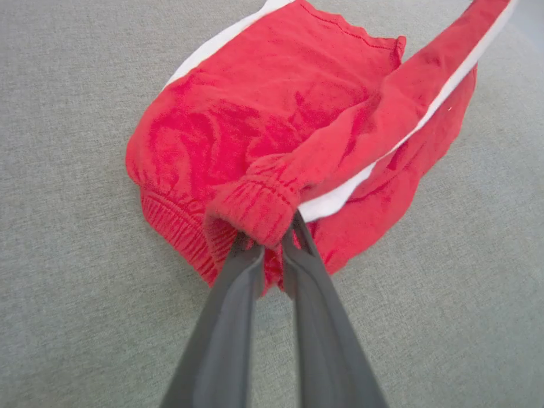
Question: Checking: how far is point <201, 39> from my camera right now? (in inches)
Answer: 9.5 in

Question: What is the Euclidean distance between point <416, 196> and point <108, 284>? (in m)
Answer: 0.229 m

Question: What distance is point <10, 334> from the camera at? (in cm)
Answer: 13.1 cm

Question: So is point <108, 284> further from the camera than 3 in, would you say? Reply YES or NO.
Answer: YES

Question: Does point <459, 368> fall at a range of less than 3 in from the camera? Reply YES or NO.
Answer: NO

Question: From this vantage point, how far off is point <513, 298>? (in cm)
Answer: 23.3 cm

